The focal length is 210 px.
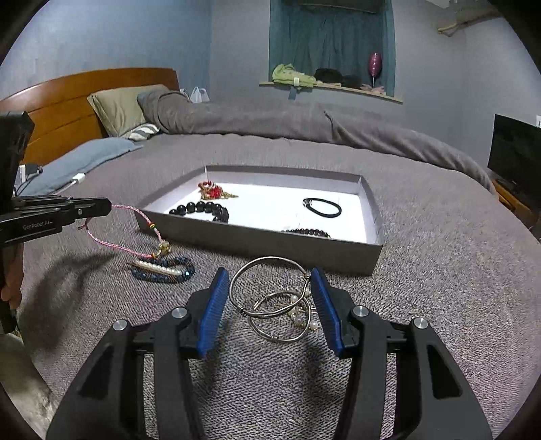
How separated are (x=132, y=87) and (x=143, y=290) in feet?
4.959

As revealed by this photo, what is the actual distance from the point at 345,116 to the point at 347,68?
225.0cm

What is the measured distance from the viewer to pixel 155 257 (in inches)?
7.85

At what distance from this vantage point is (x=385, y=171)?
0.461m

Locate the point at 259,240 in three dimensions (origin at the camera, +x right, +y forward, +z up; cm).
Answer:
(-0.7, 18.9, -1.7)

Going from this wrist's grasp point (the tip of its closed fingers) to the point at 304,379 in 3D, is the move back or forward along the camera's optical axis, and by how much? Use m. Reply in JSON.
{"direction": "back", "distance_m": 0.027}

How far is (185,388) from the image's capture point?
0.040 meters

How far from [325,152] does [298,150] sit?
8.4cm

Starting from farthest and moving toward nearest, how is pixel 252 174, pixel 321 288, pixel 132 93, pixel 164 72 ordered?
1. pixel 164 72
2. pixel 132 93
3. pixel 252 174
4. pixel 321 288

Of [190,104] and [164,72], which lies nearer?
[190,104]

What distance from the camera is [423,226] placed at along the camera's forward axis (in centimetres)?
24.4

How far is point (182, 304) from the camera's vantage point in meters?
0.147

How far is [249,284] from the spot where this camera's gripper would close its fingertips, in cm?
4.8

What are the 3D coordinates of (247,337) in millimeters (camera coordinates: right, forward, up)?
(-14, 127, -79)

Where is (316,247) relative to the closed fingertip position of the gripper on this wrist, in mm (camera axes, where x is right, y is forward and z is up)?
(41, 45, 15)

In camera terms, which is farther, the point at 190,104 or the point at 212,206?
the point at 190,104

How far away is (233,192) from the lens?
347 millimetres

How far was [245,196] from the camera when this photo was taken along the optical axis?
33.3 centimetres

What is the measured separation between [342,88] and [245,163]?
2.055 metres

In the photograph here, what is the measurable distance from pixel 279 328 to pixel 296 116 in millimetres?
825

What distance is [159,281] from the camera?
0.170 metres

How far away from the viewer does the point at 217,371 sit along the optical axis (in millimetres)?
105

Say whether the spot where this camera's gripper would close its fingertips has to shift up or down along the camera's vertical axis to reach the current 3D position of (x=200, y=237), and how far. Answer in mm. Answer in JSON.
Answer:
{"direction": "up", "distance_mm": 20}

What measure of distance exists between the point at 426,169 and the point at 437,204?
324 millimetres

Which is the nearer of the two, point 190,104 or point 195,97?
point 190,104

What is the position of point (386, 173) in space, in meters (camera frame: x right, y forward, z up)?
(0.298, 0.450, 0.122)

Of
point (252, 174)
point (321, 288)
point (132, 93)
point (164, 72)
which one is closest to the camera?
point (321, 288)
